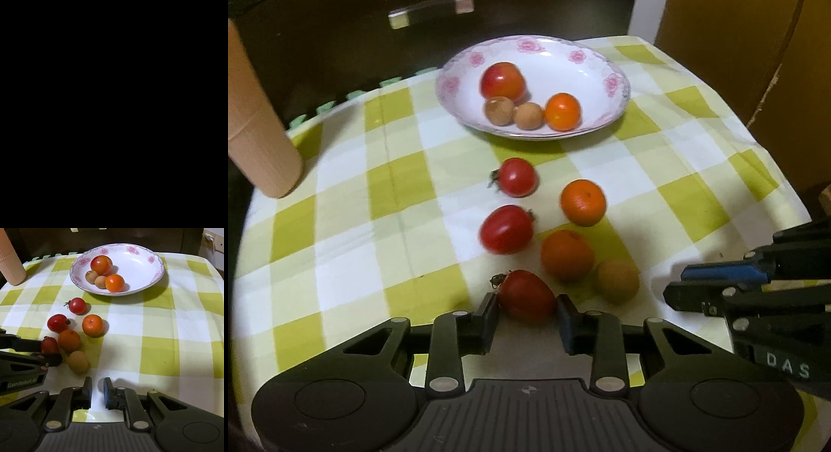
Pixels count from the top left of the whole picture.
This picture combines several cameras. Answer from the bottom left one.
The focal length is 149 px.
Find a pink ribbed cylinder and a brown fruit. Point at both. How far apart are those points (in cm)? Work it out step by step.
Pink ribbed cylinder: pixel (3, 253), depth ~ 24.1 cm
Brown fruit: pixel (78, 361), depth ~ 19.2 cm
Offset in the image plane ~ 30.5 cm
Depth offset = 24.1 - 19.2 = 4.9 cm
Total distance = sqrt(offset in the image plane**2 + depth offset**2) = sqrt(30.5**2 + 4.9**2) = 30.9 cm
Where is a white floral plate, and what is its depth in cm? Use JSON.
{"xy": [155, 268], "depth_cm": 24.3}
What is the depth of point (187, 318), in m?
0.205
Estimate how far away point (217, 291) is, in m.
0.207
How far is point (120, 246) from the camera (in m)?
0.287
